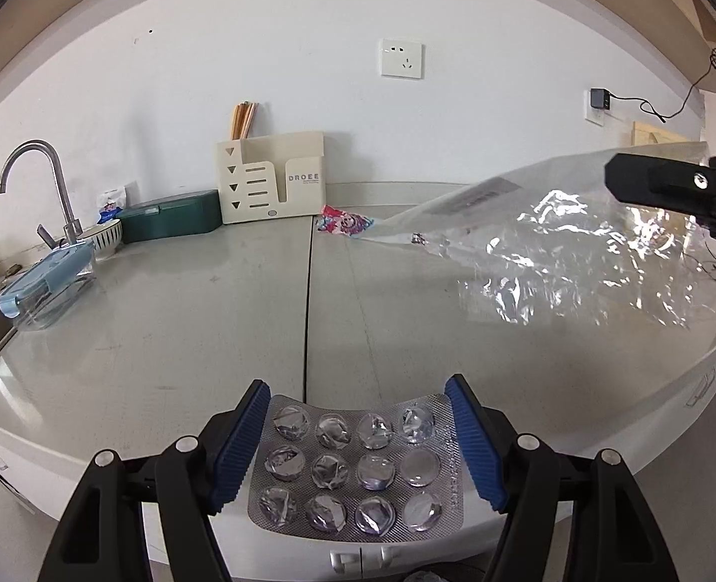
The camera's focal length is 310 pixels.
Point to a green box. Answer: column 173, row 217
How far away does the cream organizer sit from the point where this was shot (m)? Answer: 0.529 m
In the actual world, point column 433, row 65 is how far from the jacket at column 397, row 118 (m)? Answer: jacket not visible
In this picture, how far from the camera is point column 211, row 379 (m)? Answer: 0.202 m
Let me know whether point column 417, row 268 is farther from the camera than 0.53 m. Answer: nope
